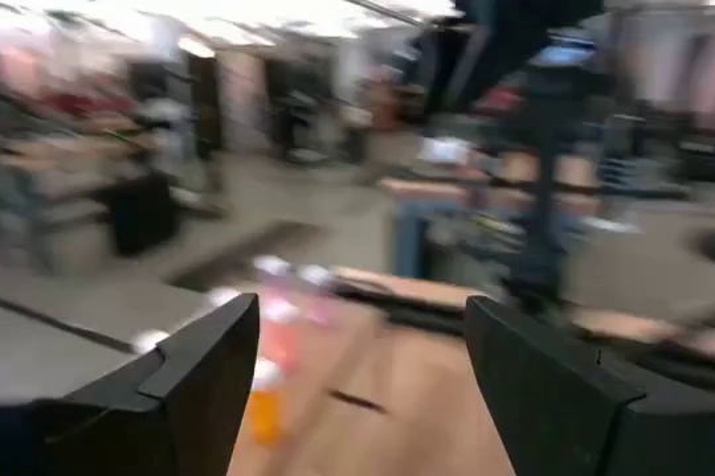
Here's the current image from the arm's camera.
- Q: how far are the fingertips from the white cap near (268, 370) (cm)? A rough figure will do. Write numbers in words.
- Twenty-two centimetres.
